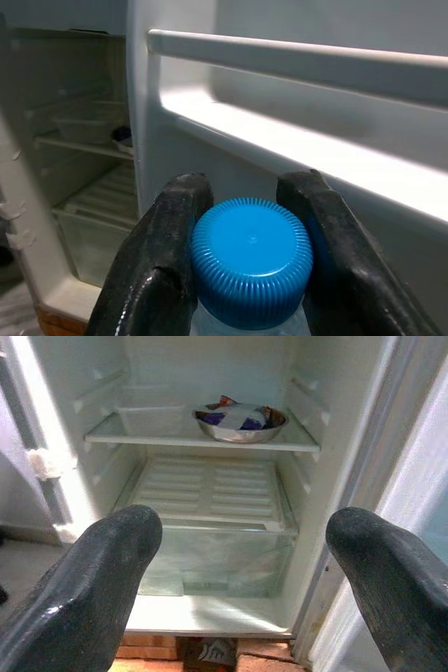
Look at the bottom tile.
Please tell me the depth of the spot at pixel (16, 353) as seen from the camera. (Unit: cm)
Looks like 31.7 centimetres.
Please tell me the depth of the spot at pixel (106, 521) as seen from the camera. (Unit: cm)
Looks like 7.9 centimetres.
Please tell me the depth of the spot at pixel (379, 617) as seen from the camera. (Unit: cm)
Looks like 7.6 centimetres.
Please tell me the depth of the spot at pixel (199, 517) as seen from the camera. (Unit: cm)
Looks like 56.6 centimetres.
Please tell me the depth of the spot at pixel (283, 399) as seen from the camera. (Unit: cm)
Looks like 67.5 centimetres.
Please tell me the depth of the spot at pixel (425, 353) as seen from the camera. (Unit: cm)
Looks like 26.6 centimetres.
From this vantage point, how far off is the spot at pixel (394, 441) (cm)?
Maybe 31.8 centimetres.
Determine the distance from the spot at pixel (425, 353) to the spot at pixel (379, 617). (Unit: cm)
About 29.5 centimetres apart.
